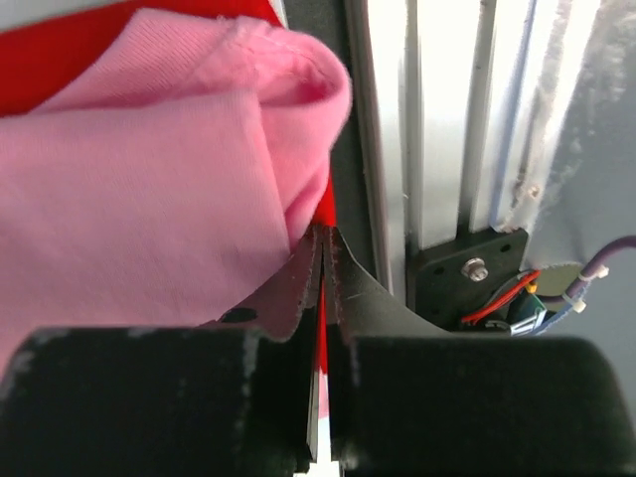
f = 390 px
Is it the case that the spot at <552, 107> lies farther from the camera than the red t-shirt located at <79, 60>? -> Yep.
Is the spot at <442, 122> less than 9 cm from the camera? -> Nope.
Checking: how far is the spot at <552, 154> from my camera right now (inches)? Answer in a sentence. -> In this image, the depth of the spot at <552, 154> is roughly 7.0 in.
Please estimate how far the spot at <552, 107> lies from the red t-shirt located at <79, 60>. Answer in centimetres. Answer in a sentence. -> The spot at <552, 107> and the red t-shirt located at <79, 60> are 17.6 cm apart.
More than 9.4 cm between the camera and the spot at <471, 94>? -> Yep.
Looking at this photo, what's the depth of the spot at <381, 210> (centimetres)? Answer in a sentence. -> Looking through the camera, the spot at <381, 210> is about 17.5 cm away.
